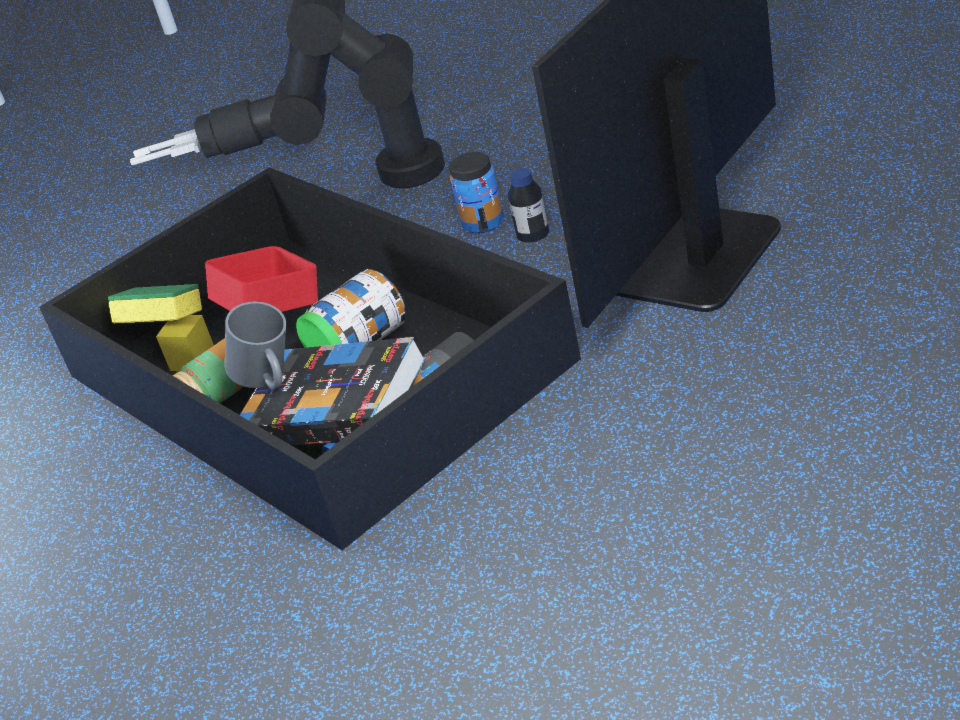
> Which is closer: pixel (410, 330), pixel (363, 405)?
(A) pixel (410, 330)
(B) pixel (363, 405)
B
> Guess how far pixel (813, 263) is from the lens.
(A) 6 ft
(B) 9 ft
A
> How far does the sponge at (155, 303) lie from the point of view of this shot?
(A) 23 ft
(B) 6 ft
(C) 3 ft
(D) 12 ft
B
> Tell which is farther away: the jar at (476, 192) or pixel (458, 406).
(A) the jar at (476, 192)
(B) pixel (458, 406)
A
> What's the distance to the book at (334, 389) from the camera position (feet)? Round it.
5 ft
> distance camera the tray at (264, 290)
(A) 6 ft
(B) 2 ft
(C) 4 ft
A
